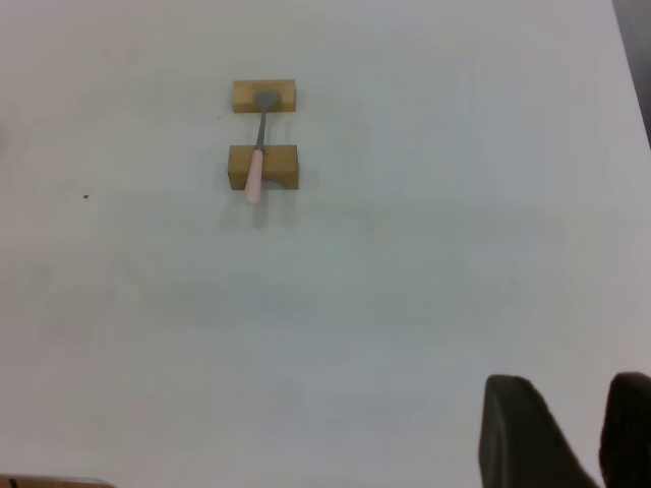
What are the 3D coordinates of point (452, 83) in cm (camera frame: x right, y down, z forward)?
(12.9, -16.2, 61.0)

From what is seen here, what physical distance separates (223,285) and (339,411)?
0.459 feet

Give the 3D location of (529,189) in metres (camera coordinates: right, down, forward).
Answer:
(0.185, -0.053, 0.549)

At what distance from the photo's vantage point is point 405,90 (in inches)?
23.87

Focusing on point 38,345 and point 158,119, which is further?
point 158,119

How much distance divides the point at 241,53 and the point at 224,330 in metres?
0.301

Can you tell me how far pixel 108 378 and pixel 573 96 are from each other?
489 mm

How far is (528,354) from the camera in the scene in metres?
0.477

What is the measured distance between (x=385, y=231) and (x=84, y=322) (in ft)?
0.842

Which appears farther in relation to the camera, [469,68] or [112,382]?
[469,68]

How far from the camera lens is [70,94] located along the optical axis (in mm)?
611

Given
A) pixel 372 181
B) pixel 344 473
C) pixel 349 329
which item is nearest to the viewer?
pixel 344 473

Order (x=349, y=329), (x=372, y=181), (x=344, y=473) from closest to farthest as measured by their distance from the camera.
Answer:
(x=344, y=473) < (x=349, y=329) < (x=372, y=181)

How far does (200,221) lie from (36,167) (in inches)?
6.52

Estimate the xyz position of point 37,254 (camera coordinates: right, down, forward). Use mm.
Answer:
(-239, 5, 527)

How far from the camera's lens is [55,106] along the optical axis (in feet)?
1.981

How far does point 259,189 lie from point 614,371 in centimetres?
31.3

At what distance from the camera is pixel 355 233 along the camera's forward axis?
1.742ft

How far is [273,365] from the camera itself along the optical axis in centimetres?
47.7

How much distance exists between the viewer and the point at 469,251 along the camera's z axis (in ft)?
1.707

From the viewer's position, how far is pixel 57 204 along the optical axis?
550 millimetres

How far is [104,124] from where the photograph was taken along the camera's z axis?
592mm

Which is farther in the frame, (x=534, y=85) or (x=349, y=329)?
(x=534, y=85)
